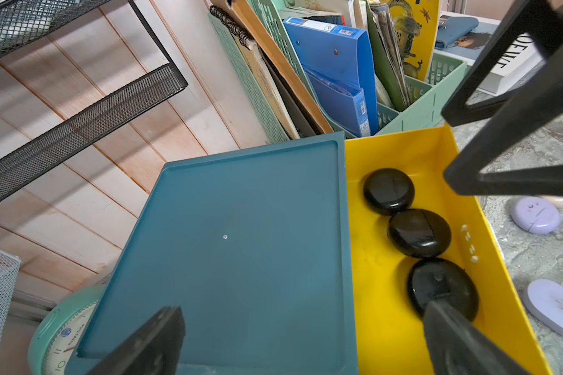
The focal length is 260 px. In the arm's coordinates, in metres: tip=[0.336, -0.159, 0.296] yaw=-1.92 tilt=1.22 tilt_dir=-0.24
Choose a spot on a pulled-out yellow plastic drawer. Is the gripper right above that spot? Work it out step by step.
Pulled-out yellow plastic drawer: pixel (395, 365)
Going straight down, the gripper lands at: (338, 346)
Gap right in the image ≈ 0.028 m
Gap up in the image ≈ -0.003 m
Image right, in the arm's axes = (cos(yaw), sin(yaw)) = (cos(-1.92), sin(-1.92)) = (-0.342, -0.940)
Image up, in the arm's axes = (-sin(yaw), cos(yaw)) = (0.940, -0.342)
Move = gap right × image right + gap up × image up = 0.028 × (-0.342, -0.940) + (-0.003) × (0.940, -0.342) = (-0.012, -0.025) m
New position = tip + move = (0.336, -0.159) + (-0.012, -0.025) = (0.324, -0.184) m
Distance to move = √((-0.012)² + (-0.025)²) = 0.028 m
Lined up (within 0.02 m)? 0.028 ≥ 0.02, so no
